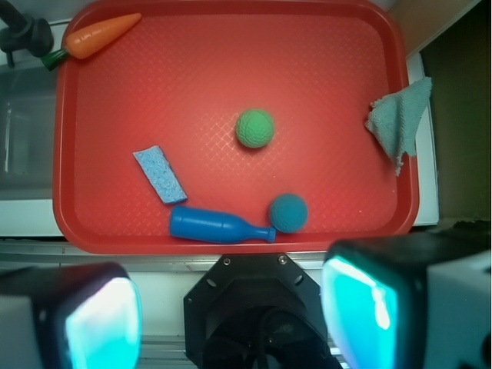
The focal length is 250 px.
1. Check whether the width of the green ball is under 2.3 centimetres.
No.
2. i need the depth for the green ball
26.4 centimetres.
